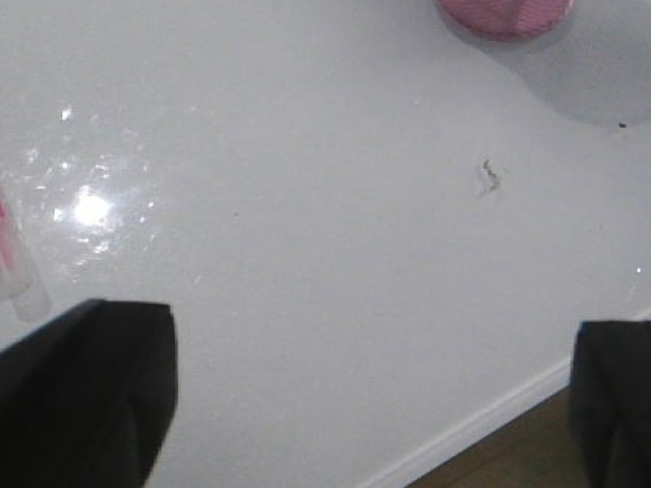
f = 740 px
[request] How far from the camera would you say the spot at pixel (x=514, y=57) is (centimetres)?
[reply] 38.5 centimetres
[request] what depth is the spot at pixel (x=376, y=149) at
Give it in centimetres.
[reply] 36.8 centimetres
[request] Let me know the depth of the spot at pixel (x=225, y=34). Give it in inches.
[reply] 15.7 inches
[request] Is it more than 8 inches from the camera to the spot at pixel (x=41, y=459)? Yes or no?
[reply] no
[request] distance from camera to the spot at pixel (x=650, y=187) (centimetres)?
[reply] 35.3 centimetres
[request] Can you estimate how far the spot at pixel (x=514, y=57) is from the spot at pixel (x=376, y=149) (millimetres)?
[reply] 93 millimetres
